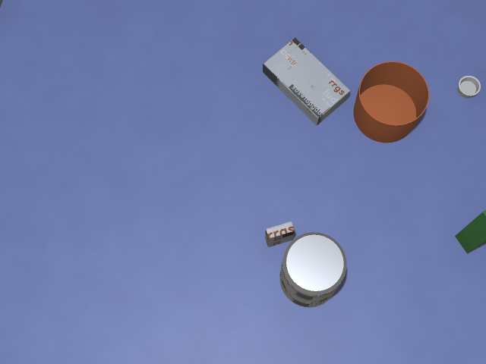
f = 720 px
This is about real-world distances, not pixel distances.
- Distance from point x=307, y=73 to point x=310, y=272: 30.3 centimeters
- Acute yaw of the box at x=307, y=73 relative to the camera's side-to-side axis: 48 deg
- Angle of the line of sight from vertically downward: 18 deg
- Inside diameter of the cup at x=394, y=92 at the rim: 8.9 centimeters
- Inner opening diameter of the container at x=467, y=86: 2.6 centimeters
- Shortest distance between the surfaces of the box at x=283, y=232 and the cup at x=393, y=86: 17.0 centimeters
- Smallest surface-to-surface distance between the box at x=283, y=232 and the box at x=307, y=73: 15.5 centimeters
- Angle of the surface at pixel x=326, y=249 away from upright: 90 deg
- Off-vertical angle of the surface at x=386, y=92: 90 deg
